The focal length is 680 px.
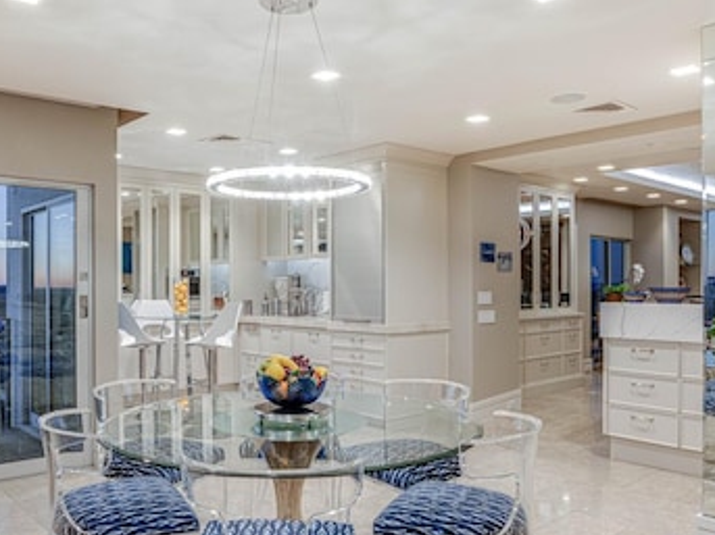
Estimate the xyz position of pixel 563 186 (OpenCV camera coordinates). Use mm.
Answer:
(2492, -972, 8793)

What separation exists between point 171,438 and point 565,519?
2.37 meters

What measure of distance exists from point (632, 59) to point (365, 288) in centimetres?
334

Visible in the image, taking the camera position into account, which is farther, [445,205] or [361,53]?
[445,205]

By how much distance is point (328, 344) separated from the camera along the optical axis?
7.15 meters

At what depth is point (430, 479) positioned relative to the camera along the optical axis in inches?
119

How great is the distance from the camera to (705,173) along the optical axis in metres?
3.86

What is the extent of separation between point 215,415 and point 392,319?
3.62m

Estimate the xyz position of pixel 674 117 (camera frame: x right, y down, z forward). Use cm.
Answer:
(240, -113, 562)

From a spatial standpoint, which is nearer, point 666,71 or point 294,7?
point 294,7

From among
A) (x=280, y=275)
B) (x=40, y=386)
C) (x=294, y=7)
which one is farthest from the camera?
(x=280, y=275)

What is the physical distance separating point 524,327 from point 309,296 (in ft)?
8.27

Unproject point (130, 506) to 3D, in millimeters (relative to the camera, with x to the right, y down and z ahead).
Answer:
(-839, 885, 2393)

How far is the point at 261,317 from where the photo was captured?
796cm

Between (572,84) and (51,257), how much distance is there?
373 cm

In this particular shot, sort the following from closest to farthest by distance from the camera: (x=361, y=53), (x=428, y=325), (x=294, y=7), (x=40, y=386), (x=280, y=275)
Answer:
(x=294, y=7) → (x=361, y=53) → (x=40, y=386) → (x=428, y=325) → (x=280, y=275)

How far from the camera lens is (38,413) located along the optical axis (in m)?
4.62

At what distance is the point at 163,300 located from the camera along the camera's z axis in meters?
7.50

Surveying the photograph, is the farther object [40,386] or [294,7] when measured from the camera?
[40,386]

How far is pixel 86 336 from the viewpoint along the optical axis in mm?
4724

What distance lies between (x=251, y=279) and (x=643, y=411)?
4.83 m

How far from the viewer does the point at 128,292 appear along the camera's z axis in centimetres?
768

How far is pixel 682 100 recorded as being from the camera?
520 centimetres
